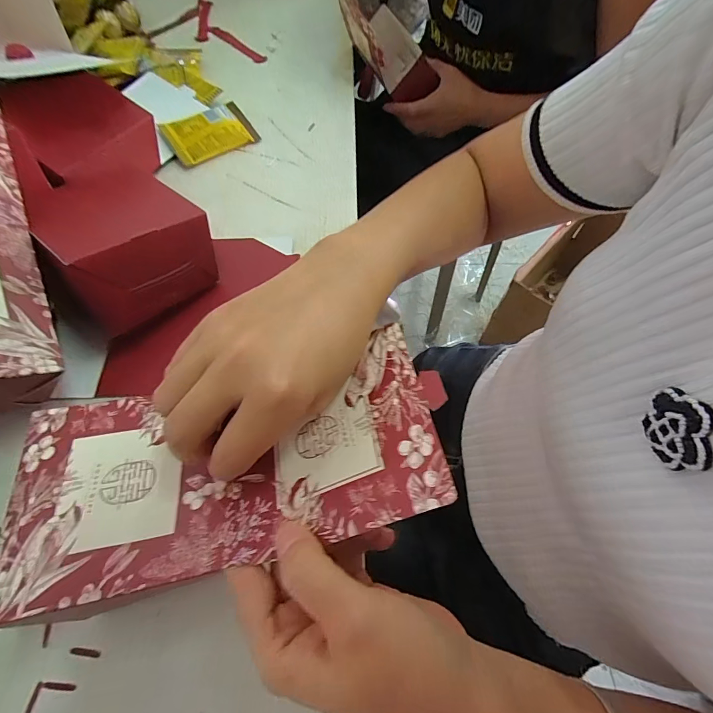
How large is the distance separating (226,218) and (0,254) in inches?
7.26

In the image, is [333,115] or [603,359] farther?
[333,115]

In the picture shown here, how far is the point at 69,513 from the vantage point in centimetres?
17.8

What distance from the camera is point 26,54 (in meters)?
0.346

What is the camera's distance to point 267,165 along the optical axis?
424mm

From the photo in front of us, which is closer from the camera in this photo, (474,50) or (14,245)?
(14,245)

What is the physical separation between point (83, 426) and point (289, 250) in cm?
22.6

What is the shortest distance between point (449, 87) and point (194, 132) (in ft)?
1.299

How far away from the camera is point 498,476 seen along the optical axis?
0.353 metres

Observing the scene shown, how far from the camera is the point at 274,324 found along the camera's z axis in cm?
15.5

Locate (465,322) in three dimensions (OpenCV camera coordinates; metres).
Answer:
(0.347, -0.109, 1.198)

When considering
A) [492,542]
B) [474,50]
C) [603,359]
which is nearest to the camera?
[603,359]

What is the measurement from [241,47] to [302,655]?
28.76 inches

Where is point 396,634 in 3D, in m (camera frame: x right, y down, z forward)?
(0.015, 0.100, 0.136)

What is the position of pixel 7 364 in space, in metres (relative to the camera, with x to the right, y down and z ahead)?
(-0.204, 0.004, 0.220)

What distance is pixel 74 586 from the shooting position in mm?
161

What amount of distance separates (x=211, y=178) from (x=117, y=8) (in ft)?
1.216

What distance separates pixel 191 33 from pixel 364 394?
679mm

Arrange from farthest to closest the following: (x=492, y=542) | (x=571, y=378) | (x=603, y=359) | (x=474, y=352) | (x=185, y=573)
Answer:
1. (x=474, y=352)
2. (x=492, y=542)
3. (x=571, y=378)
4. (x=603, y=359)
5. (x=185, y=573)

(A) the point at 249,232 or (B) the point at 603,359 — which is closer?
(B) the point at 603,359

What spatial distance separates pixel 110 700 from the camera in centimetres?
20.2

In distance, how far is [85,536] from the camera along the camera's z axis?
17.2cm

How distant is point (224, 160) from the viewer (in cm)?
42.3
